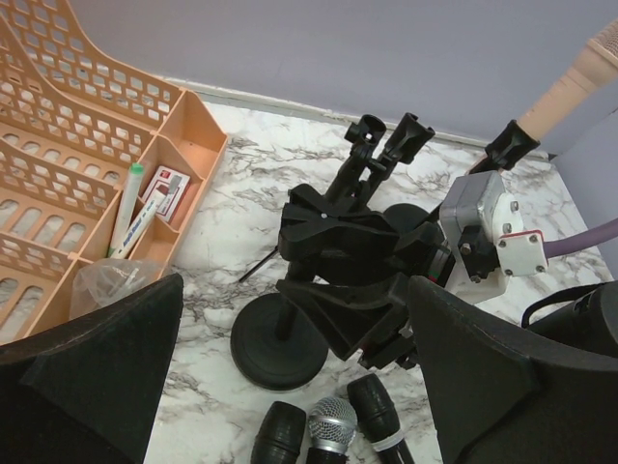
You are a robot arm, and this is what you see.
What is the fingertip distance to the clip stand at (280,352)? Tell me briefly. The straight-line distance between the gripper tips and the clip stand at (280,352) is 28.6cm.
